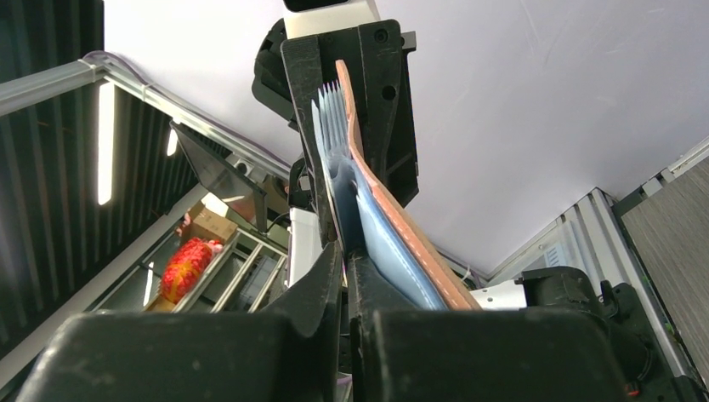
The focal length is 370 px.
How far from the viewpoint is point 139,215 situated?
13.193ft

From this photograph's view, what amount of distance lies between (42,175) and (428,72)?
3052 millimetres

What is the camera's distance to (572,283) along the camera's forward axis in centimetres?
38.6

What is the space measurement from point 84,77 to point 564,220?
3.036ft

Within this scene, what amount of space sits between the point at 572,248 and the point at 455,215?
0.21 m

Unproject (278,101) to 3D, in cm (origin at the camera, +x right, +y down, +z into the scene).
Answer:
(-6.5, -8.5, 31.6)

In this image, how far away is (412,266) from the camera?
0.332ft

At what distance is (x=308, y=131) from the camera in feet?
0.65

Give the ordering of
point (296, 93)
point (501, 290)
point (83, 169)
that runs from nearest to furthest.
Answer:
1. point (296, 93)
2. point (501, 290)
3. point (83, 169)

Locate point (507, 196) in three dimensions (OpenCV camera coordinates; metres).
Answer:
(0.283, -0.009, 0.684)

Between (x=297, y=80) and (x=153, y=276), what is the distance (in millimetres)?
4508

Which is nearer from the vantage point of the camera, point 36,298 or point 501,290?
point 501,290

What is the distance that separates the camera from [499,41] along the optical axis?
1.770ft

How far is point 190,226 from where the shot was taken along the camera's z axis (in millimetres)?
4109

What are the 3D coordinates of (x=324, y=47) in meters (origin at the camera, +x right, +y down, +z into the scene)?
(-0.017, -0.084, 0.203)

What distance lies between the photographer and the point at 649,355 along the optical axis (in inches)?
15.08

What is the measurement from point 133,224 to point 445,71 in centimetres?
428.7

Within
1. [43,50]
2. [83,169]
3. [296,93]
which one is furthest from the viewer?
[83,169]

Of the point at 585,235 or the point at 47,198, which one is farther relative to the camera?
the point at 47,198

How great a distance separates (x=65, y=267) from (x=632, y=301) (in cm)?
417.9

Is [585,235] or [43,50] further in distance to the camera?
[43,50]

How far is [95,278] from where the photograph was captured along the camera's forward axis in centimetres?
375.7

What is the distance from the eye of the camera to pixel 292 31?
212 millimetres
